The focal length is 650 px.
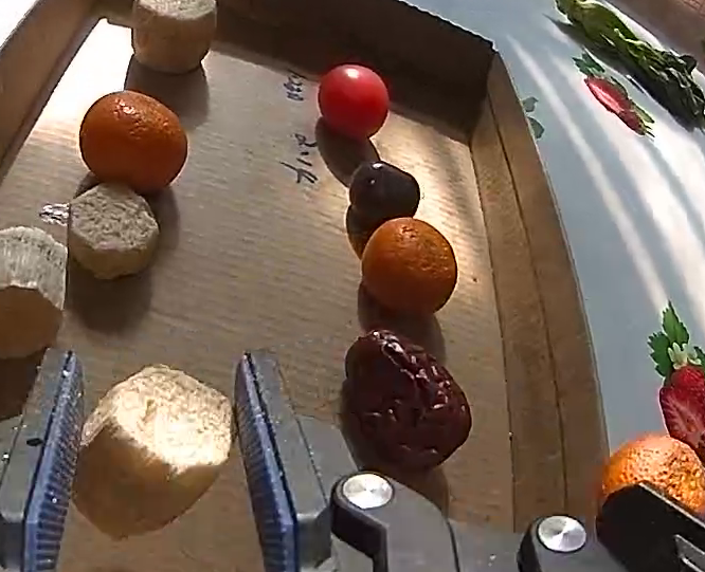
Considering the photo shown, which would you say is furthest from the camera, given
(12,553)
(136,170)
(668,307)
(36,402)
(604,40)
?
(604,40)

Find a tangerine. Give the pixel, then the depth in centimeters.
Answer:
(133,141), 18.2 centimeters

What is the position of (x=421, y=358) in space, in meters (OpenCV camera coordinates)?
(0.020, 0.021, 0.186)

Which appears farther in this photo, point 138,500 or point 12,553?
point 138,500

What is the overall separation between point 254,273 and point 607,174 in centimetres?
25.1

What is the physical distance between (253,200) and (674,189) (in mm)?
318

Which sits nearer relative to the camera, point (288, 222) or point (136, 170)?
point (136, 170)

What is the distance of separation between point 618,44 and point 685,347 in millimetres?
303

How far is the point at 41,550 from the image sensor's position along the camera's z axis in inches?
2.77

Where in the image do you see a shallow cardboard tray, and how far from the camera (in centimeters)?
(523, 162), 27.3 centimeters

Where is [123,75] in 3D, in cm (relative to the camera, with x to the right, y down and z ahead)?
(-8.8, -8.2, 23.3)

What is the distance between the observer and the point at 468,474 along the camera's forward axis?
20.3cm

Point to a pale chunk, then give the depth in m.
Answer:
(158, 449), 0.112 m

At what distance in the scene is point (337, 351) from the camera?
20.5 centimetres

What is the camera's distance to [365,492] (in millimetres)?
86

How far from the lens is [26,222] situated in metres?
0.179

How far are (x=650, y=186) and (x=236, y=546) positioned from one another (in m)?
0.343

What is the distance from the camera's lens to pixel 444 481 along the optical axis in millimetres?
197

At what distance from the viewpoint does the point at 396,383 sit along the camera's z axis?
0.183 meters

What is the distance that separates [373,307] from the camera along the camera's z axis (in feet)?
0.728
